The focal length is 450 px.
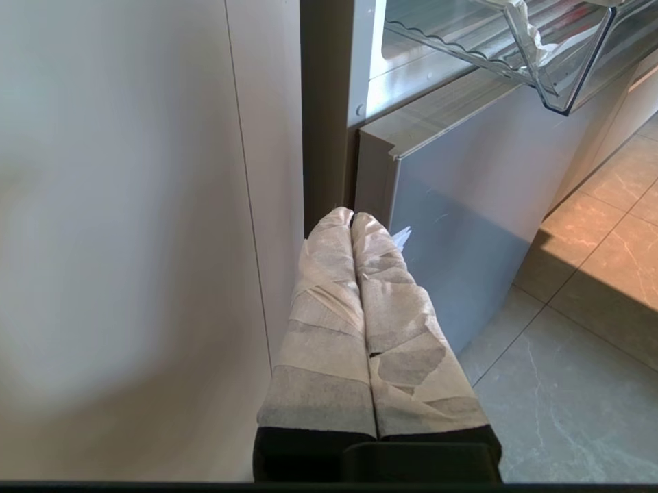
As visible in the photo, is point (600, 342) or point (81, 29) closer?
point (81, 29)

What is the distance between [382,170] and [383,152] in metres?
0.016

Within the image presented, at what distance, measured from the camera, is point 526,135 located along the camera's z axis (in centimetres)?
61.0

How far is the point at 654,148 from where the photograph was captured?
1853mm

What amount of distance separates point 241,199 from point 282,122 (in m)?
0.076

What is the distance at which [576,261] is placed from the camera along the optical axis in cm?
141.3

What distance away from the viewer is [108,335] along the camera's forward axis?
36.8 cm

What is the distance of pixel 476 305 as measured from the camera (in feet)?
3.151

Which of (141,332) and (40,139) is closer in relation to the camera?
(40,139)

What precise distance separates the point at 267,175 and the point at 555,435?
98.1cm

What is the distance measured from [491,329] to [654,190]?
959mm

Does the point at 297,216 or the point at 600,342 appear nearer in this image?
the point at 297,216

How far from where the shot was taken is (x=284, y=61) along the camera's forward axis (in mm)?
351

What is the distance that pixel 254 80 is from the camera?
0.339 metres

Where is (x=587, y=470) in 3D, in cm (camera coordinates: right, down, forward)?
(55.6, 48.3, 98.8)

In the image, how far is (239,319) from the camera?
1.640 feet

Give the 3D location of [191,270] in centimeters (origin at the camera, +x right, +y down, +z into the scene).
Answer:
(-12.5, 2.2, 40.0)

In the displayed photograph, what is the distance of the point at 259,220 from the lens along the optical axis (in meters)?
0.433

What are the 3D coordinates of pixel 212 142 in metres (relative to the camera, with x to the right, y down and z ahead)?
(-0.090, -0.080, 0.342)

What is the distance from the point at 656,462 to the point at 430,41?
1062 mm

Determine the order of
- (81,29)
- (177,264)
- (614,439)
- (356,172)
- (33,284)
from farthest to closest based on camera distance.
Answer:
(614,439) → (356,172) → (177,264) → (33,284) → (81,29)

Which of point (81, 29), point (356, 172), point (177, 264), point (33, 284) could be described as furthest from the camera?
point (356, 172)

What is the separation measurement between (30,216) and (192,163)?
11.5cm
